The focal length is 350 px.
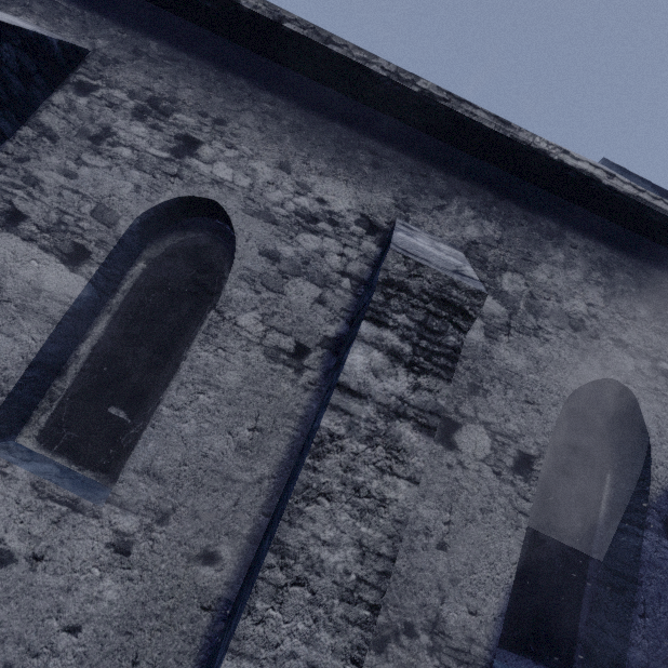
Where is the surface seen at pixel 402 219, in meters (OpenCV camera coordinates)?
(0.69, -1.15, 3.46)

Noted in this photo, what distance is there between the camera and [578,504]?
339cm

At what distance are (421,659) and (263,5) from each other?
576 cm

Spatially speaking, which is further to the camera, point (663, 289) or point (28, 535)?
point (663, 289)

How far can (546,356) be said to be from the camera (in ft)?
11.0

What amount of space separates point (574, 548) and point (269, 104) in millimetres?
5384

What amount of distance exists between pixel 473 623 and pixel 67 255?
4.53m

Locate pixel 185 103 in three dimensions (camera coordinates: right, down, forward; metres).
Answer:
(-1.53, -2.39, 3.54)

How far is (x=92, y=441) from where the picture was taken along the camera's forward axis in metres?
3.06

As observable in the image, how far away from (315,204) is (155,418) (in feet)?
7.96

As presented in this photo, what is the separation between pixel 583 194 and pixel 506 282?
4.31ft

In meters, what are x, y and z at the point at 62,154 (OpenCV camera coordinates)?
(-2.57, -1.70, 3.25)

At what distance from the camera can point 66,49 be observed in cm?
333

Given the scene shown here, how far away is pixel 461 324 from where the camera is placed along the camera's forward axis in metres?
2.16

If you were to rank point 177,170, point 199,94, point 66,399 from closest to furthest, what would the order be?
1. point 66,399
2. point 177,170
3. point 199,94

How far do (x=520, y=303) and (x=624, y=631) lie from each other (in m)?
2.88

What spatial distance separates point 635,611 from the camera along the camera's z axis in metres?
2.89

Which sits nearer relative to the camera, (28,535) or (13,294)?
(28,535)

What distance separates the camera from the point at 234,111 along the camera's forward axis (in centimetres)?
359

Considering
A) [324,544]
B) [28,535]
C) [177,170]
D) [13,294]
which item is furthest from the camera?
[177,170]

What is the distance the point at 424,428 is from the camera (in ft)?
6.46

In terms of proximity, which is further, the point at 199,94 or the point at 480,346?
the point at 199,94

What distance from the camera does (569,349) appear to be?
3394mm
